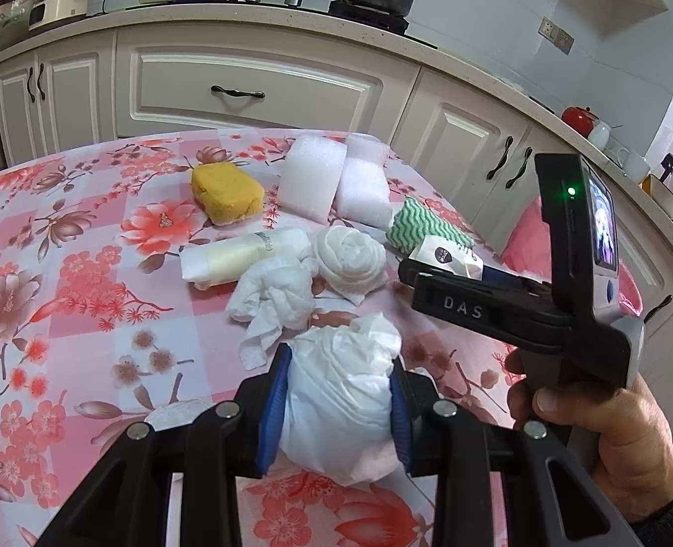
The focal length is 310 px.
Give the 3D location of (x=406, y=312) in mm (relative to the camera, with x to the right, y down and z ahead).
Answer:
(56, 31, 241)

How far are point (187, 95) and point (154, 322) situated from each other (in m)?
0.65

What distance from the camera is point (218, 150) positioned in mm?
343

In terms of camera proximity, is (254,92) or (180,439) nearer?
(180,439)

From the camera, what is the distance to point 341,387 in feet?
0.31

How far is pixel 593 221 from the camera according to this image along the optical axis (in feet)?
0.34

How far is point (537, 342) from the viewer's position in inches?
4.54

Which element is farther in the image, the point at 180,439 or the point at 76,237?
the point at 76,237

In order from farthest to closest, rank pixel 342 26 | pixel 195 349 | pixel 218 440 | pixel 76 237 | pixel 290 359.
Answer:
pixel 342 26, pixel 76 237, pixel 195 349, pixel 290 359, pixel 218 440

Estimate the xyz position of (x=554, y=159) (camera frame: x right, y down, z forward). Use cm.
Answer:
(11.0, -5.8, 11.8)

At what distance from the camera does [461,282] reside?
0.15 m

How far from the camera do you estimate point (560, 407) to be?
0.364ft

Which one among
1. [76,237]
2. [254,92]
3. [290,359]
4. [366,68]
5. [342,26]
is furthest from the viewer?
[254,92]

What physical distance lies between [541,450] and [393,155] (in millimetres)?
482

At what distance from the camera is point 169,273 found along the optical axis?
204 millimetres

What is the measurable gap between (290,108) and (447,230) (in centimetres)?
50.9

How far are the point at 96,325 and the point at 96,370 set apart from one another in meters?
0.03

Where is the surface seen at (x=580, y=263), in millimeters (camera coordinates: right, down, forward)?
(112, -5, 108)

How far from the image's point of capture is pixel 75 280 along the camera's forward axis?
171 millimetres

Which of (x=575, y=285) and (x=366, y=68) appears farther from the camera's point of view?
(x=366, y=68)

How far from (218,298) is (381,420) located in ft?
0.49

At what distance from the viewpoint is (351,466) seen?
9.2cm

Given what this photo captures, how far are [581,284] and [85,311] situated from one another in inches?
11.52
